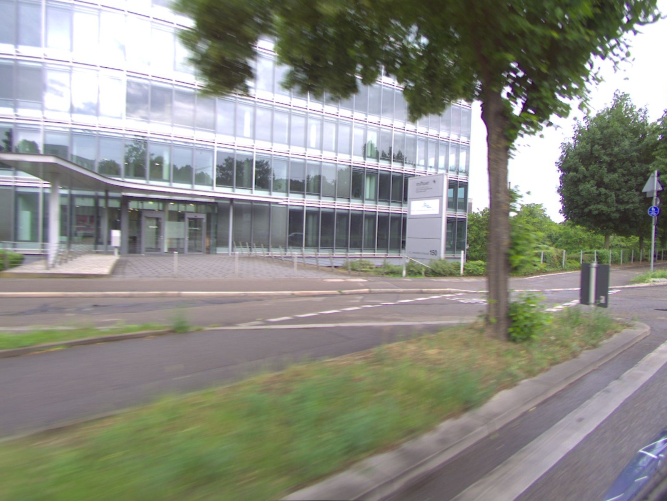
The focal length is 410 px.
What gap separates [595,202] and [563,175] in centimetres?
367

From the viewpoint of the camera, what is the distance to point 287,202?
3113 cm

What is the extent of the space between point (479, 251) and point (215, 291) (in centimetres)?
5990

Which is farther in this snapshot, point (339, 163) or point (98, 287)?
point (339, 163)

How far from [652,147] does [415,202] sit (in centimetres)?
1909

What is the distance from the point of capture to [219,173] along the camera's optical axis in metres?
28.5

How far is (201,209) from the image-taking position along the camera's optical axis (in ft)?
100.0

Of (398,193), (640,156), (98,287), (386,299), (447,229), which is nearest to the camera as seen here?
(386,299)

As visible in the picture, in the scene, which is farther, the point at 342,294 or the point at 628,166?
the point at 628,166

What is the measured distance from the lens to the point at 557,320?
7137 millimetres

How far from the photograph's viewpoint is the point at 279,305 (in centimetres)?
1000

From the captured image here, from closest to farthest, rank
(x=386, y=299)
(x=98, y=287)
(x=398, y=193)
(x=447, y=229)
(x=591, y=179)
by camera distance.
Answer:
1. (x=386, y=299)
2. (x=98, y=287)
3. (x=447, y=229)
4. (x=591, y=179)
5. (x=398, y=193)

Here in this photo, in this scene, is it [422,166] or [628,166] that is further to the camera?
[422,166]

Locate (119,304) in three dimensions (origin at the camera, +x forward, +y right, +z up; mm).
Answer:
(10378, -5451, -1321)

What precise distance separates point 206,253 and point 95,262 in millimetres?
9543

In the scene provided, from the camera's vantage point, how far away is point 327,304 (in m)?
10.2

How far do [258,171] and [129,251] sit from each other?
1401 centimetres

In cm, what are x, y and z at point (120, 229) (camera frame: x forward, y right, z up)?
(2420, -1267, 120)

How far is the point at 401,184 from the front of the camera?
122ft

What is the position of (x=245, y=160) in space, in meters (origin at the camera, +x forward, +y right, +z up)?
(29.88, -6.43, 6.32)

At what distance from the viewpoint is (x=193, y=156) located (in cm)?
2725

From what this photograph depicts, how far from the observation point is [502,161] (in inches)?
219

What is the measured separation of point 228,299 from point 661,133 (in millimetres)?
31082
